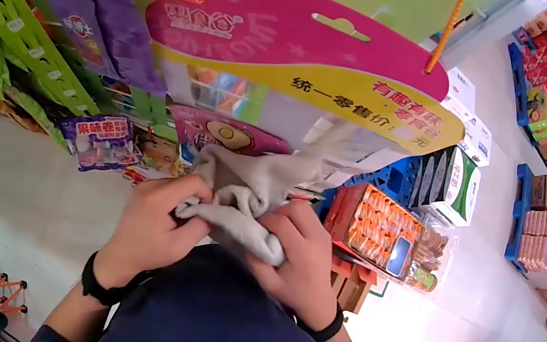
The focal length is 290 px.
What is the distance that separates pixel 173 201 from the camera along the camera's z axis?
0.258 metres

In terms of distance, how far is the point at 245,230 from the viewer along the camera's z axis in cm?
25.7

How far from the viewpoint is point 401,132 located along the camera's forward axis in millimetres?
197

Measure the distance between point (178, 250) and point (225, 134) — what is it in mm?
136

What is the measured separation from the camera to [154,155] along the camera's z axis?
0.543 metres

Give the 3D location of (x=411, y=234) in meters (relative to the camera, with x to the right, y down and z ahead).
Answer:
(0.629, 0.255, 1.175)

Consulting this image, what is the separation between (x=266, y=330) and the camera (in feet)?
0.854

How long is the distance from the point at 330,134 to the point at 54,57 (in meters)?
0.283

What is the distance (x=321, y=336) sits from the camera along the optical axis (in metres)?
0.327

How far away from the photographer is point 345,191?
4.688ft

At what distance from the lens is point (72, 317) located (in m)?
0.255

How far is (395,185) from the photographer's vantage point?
1585mm

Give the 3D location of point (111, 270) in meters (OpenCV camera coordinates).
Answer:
(-0.163, 0.099, 0.250)

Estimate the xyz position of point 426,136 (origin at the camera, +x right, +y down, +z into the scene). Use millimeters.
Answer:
(111, -28, 188)

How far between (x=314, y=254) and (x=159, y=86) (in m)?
0.210
